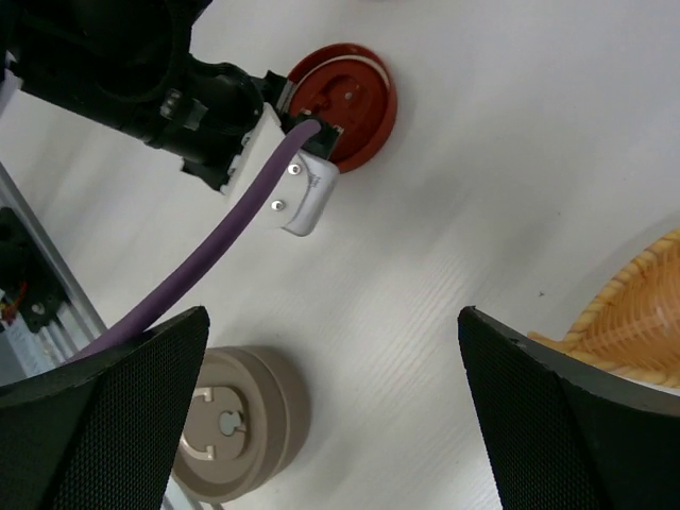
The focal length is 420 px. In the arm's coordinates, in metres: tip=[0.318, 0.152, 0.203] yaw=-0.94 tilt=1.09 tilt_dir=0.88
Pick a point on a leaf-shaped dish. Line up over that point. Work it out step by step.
Leaf-shaped dish: pixel (627, 308)
Going straight down, the gripper lands at: (436, 320)
Error right in the picture ≈ 0.121 m
Error up in the picture ≈ 0.007 m
Picture right, in the arm's axes = (cos(yaw), sin(yaw)) = (cos(-0.94), sin(-0.94)) = (0.590, -0.808)
Picture up, in the arm's axes = (-sin(yaw), cos(yaw)) = (0.808, 0.590)
Move = error right × picture right + error up × picture up = 0.121 × (0.590, -0.808) + 0.007 × (0.808, 0.590) = (0.077, -0.094) m
New position = tip + move = (0.318, 0.152) + (0.077, -0.094) = (0.395, 0.058) m
Distance to move = √(0.077² + (-0.094)²) = 0.122 m
Lined up before moving (within 0.02 m)? 0.122 ≥ 0.02, so no
